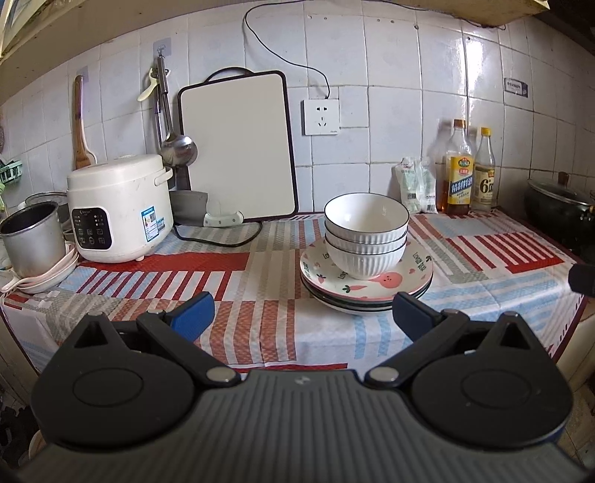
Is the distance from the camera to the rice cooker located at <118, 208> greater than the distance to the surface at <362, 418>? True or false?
True.

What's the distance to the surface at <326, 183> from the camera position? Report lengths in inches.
28.4

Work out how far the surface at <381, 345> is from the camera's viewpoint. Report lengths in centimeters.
33.0

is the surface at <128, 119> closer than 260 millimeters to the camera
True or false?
False.

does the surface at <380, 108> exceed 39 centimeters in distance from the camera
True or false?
True.

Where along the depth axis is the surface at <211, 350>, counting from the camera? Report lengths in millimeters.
331

